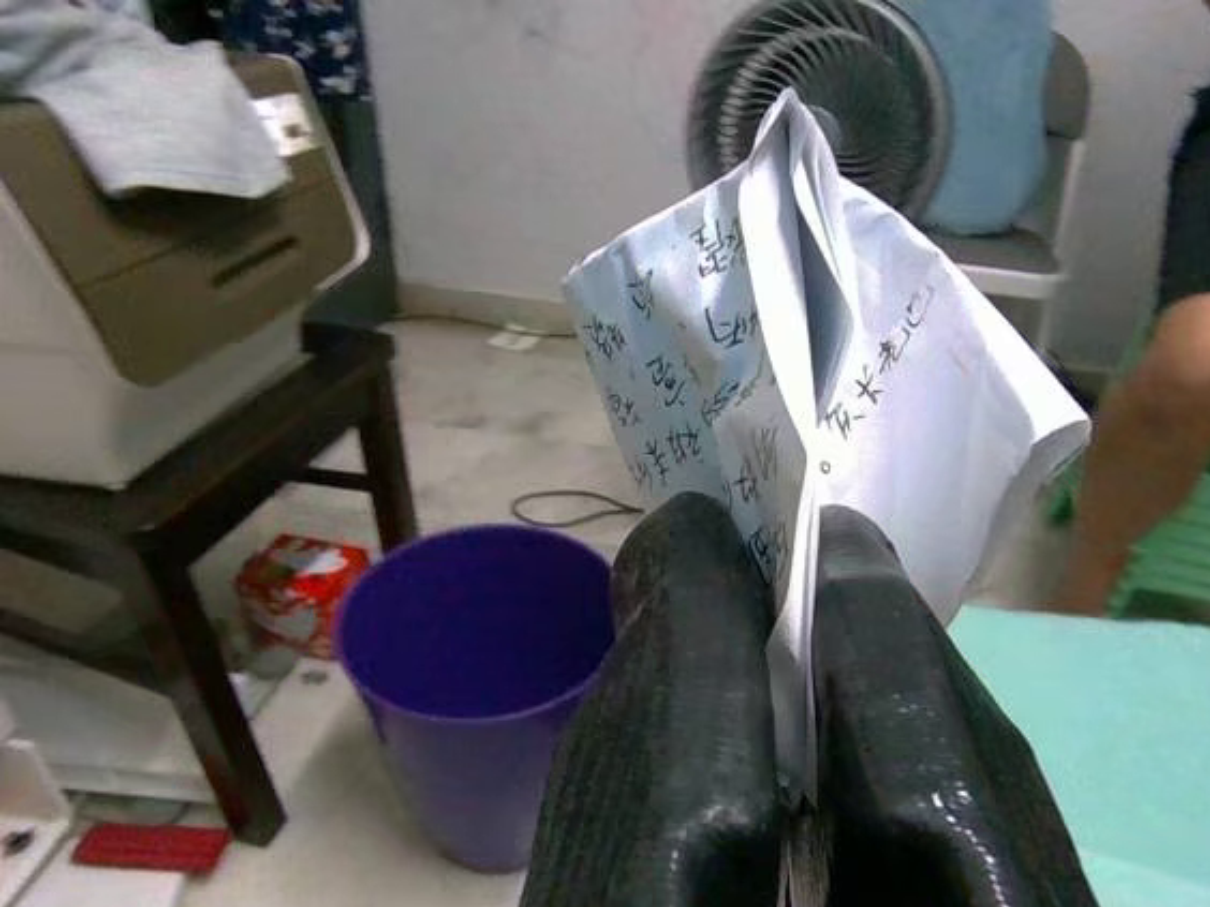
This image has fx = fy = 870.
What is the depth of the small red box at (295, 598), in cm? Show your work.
Physical size ≈ 14.1 cm
Edges: (283, 644), (311, 538)
Apparent size = √((311 - 283)² + (644 - 538)²) = 110 px
Distance from the camera = focal length × physical size / apparent size = 870 × 14.1 / 110 = 111.5 cm
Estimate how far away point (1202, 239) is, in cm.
90.7
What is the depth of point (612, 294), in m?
0.110
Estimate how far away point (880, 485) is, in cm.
9.5
